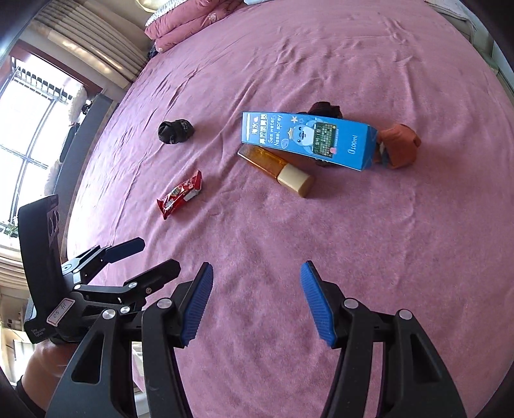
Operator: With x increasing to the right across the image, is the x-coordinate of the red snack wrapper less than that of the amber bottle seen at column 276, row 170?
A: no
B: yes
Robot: B
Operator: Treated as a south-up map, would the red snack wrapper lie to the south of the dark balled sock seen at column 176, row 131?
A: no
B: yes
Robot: A
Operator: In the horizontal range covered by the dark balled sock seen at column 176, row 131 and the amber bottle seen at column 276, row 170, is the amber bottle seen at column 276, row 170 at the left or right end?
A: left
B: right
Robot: B
